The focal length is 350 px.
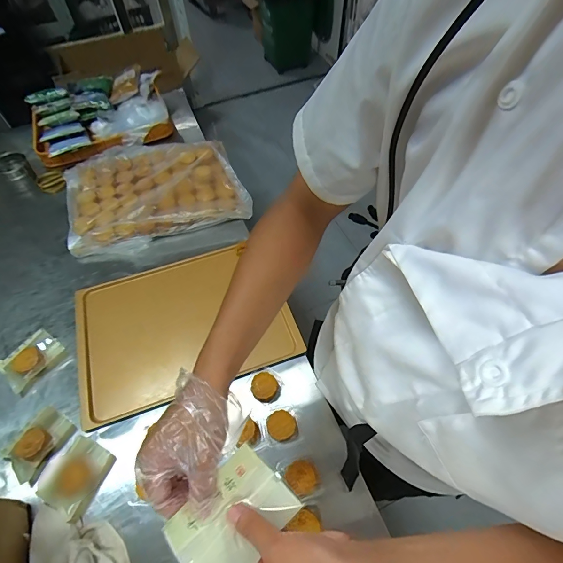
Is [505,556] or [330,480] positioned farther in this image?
[330,480]

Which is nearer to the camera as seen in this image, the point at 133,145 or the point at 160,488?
the point at 160,488

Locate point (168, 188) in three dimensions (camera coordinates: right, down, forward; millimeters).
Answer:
(-290, -238, 910)

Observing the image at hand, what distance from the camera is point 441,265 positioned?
0.758 feet

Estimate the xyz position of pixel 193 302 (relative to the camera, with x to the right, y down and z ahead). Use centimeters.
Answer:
(-20.1, 4.9, 80.7)

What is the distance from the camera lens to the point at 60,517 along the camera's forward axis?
552 millimetres

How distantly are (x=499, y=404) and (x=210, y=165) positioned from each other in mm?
916

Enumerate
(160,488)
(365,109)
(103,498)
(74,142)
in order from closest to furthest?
(365,109) < (160,488) < (103,498) < (74,142)

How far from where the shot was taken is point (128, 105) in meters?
1.085

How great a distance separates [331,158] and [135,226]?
649mm

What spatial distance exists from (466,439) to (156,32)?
8.115 feet

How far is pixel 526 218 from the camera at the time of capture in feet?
0.650

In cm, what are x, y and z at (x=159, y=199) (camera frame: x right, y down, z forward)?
(-31.1, -20.7, 89.8)

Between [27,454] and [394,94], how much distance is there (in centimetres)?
75.0

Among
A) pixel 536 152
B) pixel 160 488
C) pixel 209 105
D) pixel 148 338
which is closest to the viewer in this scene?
pixel 536 152

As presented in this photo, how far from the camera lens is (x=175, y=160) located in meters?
0.965

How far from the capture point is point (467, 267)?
0.215 metres

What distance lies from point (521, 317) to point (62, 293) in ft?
2.881

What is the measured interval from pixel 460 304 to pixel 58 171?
1137mm

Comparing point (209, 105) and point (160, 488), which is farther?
point (209, 105)

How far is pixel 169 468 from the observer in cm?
32.3

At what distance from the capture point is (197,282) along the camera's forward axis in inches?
32.31

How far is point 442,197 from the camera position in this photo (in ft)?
0.797
